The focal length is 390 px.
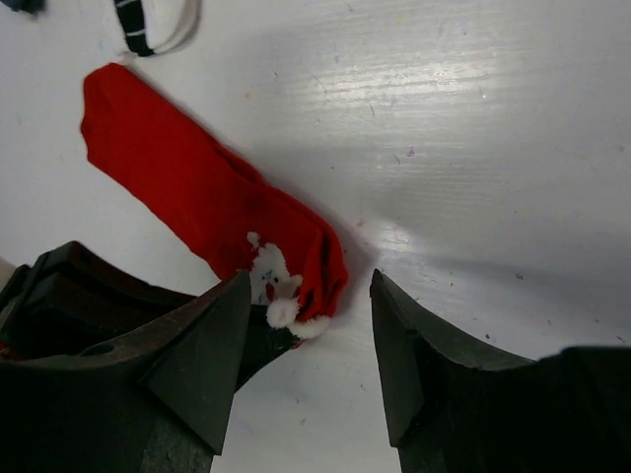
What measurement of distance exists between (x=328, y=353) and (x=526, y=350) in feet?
0.344

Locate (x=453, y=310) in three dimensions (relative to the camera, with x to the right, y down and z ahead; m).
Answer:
(0.058, 0.034, 0.174)

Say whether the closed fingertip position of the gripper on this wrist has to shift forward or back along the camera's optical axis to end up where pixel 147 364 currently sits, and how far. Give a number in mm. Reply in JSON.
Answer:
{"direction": "back", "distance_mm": 82}

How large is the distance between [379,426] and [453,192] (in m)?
0.138

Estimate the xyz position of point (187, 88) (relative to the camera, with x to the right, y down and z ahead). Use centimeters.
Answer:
(-8.2, -8.8, 23.2)

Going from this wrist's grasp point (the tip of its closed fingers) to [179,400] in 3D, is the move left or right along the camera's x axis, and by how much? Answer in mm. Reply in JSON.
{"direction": "left", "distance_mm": 24}

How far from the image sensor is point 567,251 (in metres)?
0.142

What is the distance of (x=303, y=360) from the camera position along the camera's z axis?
0.775 ft

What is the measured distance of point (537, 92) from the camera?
135 millimetres

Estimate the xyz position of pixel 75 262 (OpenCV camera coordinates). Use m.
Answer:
(-0.108, 0.012, 0.167)

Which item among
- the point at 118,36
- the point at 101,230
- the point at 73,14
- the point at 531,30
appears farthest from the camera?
the point at 101,230

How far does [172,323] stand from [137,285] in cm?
10.8

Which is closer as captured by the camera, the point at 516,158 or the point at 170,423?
the point at 170,423

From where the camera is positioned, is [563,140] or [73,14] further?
[73,14]

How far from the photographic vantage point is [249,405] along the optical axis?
280 mm

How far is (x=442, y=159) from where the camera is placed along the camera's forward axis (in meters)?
0.160

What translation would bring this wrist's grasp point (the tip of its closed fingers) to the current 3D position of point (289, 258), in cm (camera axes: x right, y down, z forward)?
(-1.3, -0.5, 6.0)

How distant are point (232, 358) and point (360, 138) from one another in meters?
0.110

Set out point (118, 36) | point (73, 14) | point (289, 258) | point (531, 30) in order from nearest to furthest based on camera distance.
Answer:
point (531, 30)
point (289, 258)
point (118, 36)
point (73, 14)

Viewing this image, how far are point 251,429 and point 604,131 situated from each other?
0.280m

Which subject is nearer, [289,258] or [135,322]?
[135,322]

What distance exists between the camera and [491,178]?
0.495ft

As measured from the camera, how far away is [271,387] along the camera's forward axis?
0.260m

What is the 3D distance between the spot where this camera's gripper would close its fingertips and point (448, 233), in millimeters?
64

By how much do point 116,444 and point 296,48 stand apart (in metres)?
0.175

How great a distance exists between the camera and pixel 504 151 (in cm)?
14.6

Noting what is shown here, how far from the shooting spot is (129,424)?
2.41 inches
